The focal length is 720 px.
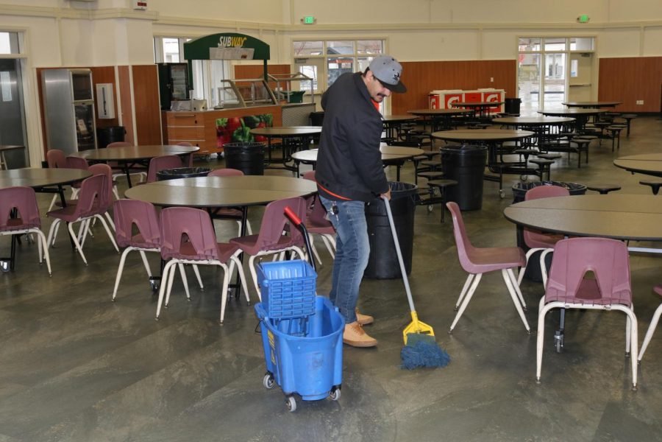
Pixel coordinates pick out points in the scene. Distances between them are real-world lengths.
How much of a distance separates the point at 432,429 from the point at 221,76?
1533cm

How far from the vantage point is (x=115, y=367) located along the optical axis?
417 cm

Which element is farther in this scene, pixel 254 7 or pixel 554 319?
pixel 254 7

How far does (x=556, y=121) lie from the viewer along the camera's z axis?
1223cm

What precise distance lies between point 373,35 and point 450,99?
3.10 m

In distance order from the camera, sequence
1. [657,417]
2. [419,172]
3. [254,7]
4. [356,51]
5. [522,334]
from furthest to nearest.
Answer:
[356,51] → [254,7] → [419,172] → [522,334] → [657,417]

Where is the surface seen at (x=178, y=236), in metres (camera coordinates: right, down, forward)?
(-1.02, 0.10, 4.84)

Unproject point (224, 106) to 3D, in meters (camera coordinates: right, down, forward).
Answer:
(-2.16, -2.32, 14.66)

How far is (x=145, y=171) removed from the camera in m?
9.15

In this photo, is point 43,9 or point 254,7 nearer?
point 43,9

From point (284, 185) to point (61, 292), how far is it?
6.43 feet

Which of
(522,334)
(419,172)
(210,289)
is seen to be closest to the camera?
(522,334)

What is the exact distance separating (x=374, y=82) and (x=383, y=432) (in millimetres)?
1865

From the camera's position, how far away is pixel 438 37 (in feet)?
73.3

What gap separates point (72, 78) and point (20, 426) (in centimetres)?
1040

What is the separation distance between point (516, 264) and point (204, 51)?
10.6 metres

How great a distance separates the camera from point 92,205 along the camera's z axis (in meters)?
6.64

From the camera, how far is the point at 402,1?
21.7 meters

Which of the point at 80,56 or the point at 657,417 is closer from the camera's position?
the point at 657,417

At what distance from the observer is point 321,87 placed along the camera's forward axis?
21.6 m

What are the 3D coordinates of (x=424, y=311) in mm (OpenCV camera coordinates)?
(656, 635, 5055)

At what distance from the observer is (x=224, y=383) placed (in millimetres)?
3893

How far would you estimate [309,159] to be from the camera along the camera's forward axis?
7867mm
